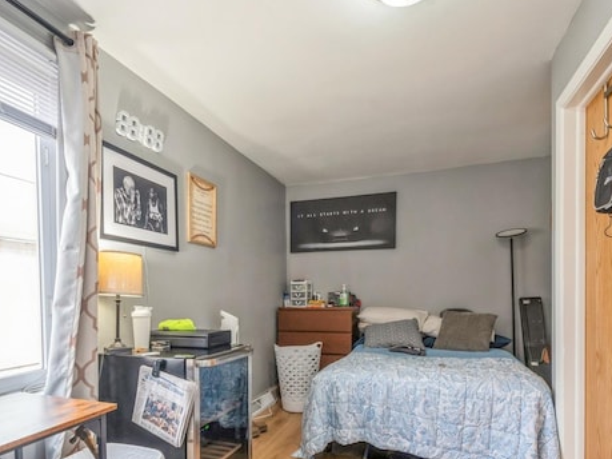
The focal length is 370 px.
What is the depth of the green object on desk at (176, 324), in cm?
207.4
